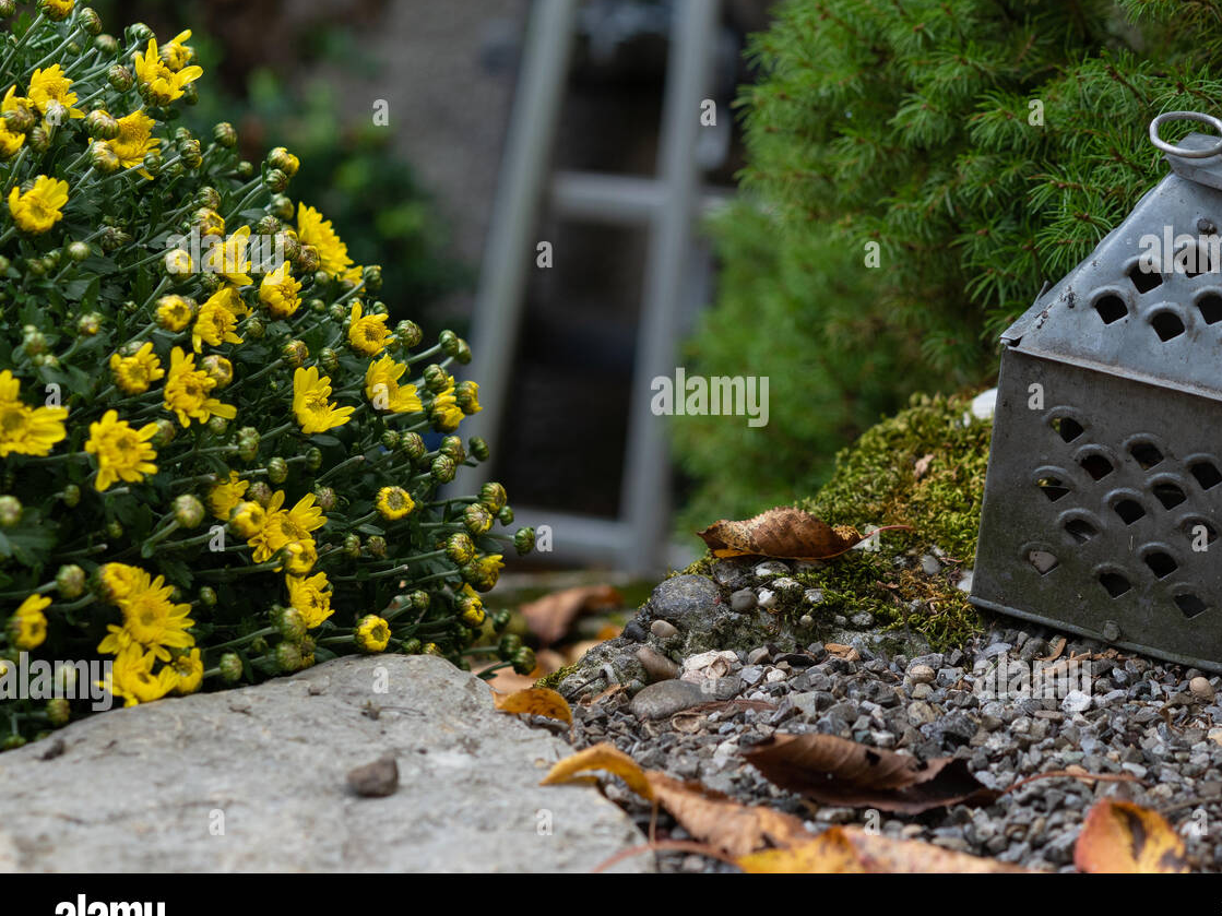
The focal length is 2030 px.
> Taking 40cm as the threshold, is the metal lantern seen at (1188, 418) beyond it from the camera? True or false?
True
> Where along the depth axis is the lantern roof seen at (1219, 292), counting from the camera? (in centimeters) A rough figure will do. Digits only.
69
> Quick one: how much further out is point (1063, 212) than the curled dead leaf seen at (865, 773)? (in centimeters) A rough figure will do. Digits only.
14
> What's the depth to point (42, 789)? (in centimeters) A rough figure will do. Digits only.
59
> How far into the scene is point (140, 712), counting from the camera? (in centimeters) A rough figure will do. Digits only.
63
> what depth is point (108, 793) at
(in centimeters) A rough figure will do. Digits only.
59
